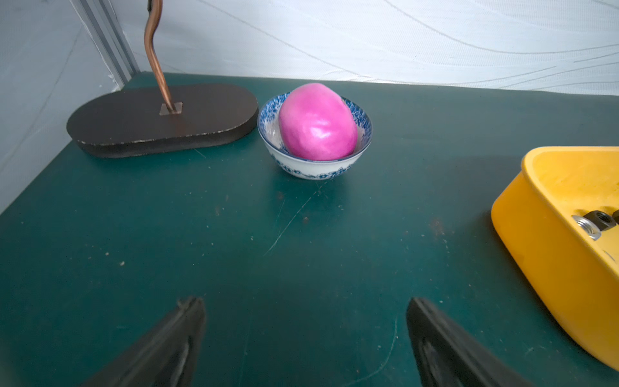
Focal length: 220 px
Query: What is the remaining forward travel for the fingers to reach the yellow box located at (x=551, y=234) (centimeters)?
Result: About 6 centimeters, forward only.
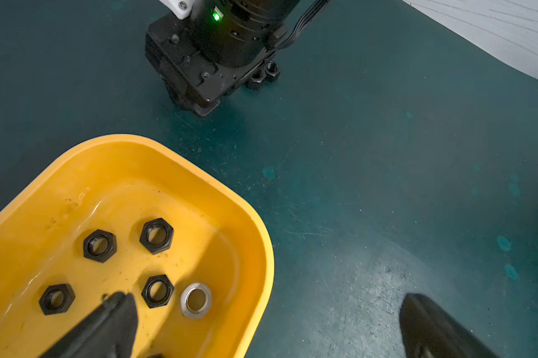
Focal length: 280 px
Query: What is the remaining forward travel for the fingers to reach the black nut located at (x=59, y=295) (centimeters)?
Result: About 8 centimeters, forward only.
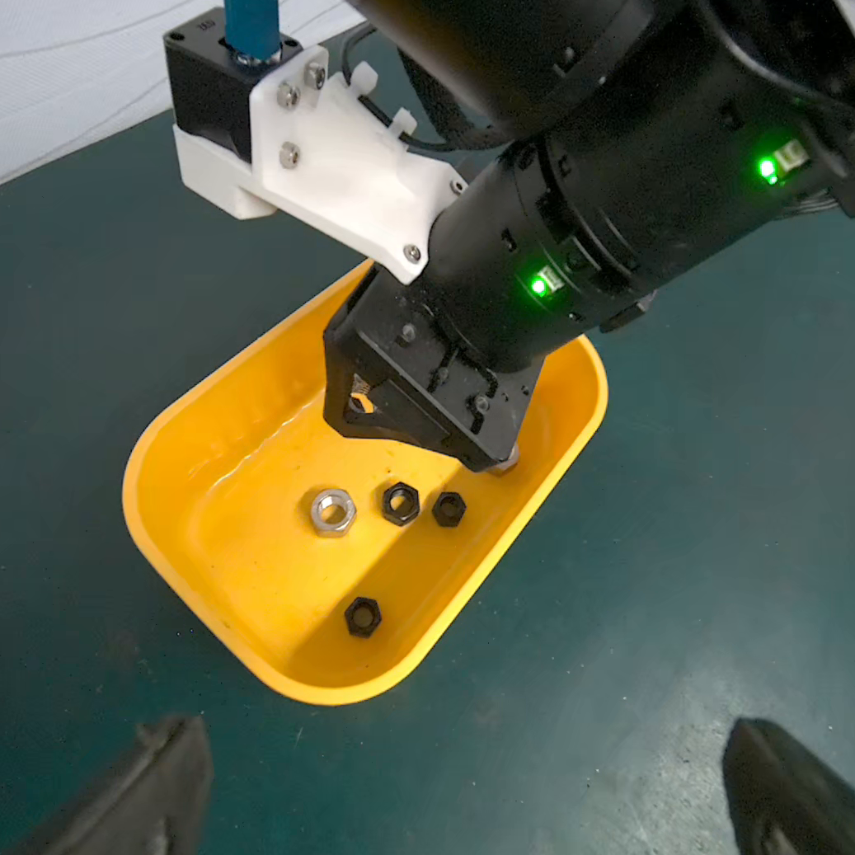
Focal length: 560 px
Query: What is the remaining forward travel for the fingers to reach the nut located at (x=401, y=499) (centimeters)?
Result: About 22 centimeters, forward only.
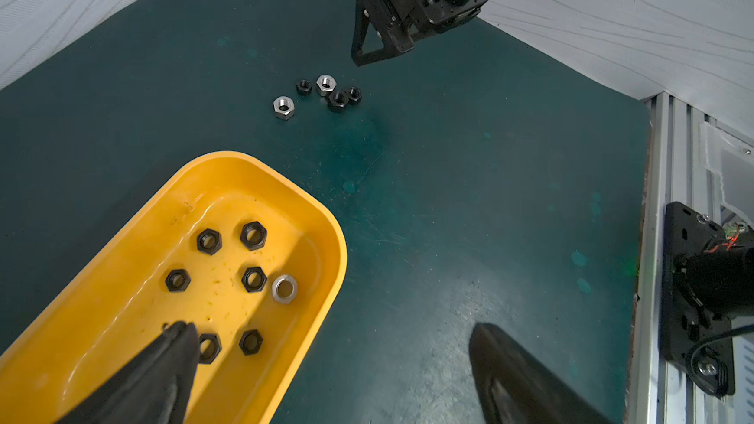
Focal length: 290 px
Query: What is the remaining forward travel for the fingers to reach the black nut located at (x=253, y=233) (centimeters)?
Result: About 18 centimeters, forward only.
